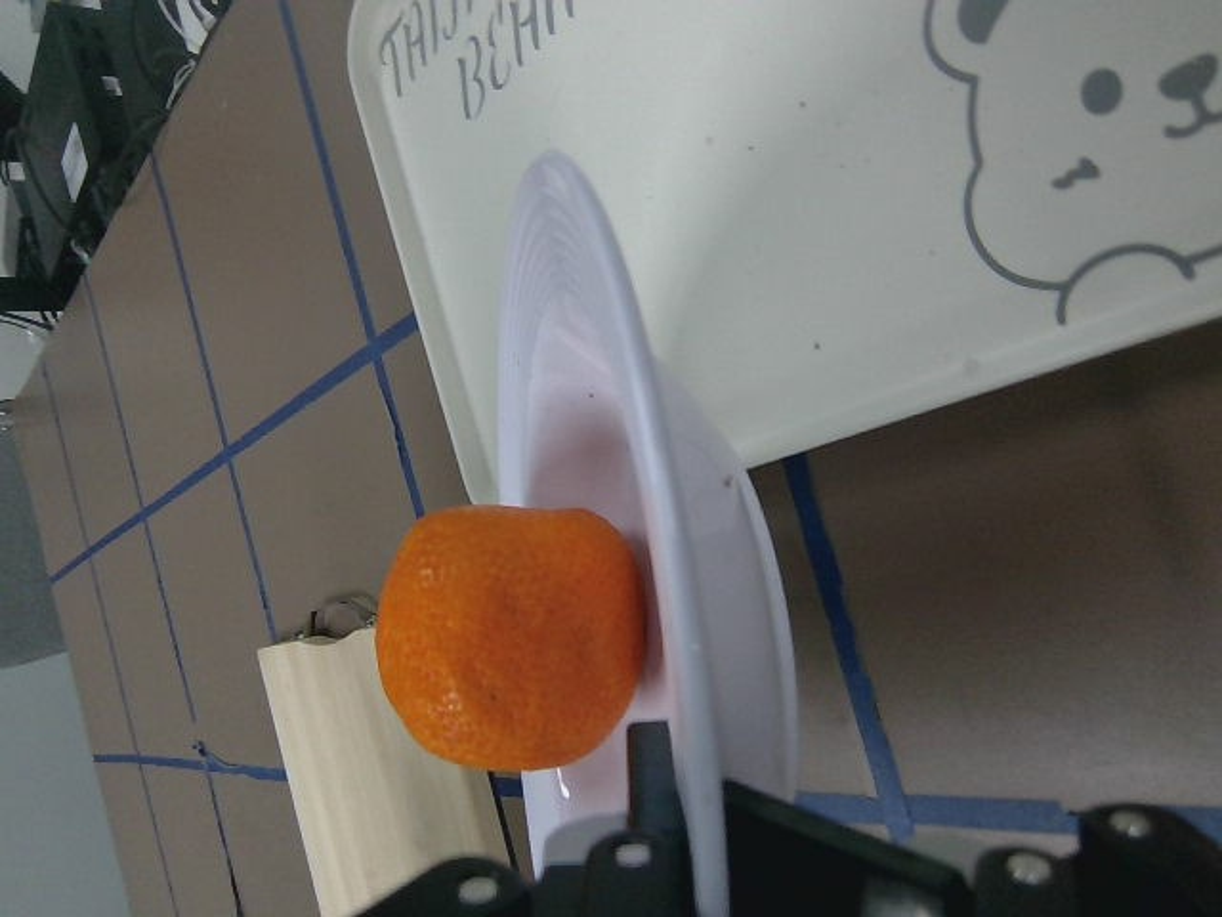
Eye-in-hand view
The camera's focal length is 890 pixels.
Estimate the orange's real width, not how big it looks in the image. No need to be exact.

I'd estimate 2 inches.

